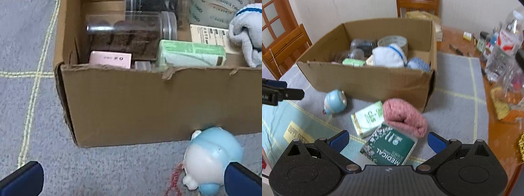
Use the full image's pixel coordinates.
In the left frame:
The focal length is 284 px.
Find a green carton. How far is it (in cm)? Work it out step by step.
Position in the image: (191, 53)
Edges: (157, 55), (225, 55)
Size in the image = 225 - 157 = 68 px
Real size ≈ 6.5 cm
Distance = focal length · real size / size in the image = 284 · 6.5 / 68 = 27.1 cm
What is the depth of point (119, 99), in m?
0.183
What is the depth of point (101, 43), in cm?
28.2
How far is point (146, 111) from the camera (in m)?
0.196
